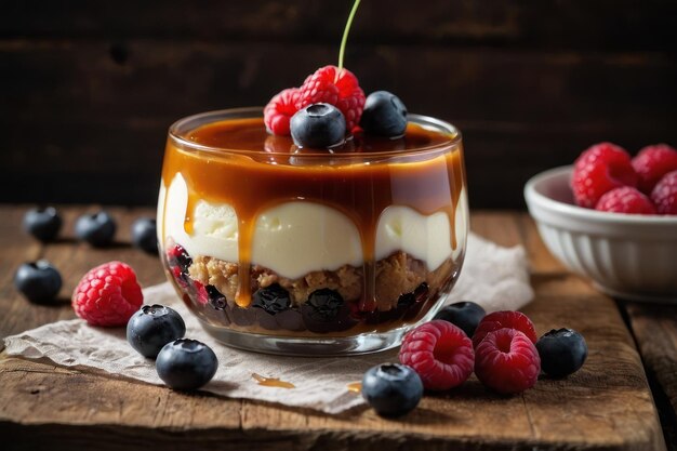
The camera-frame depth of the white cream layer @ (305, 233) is 15.7 in.
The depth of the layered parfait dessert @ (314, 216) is 15.7 in.
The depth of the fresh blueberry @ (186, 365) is 15.4 in.
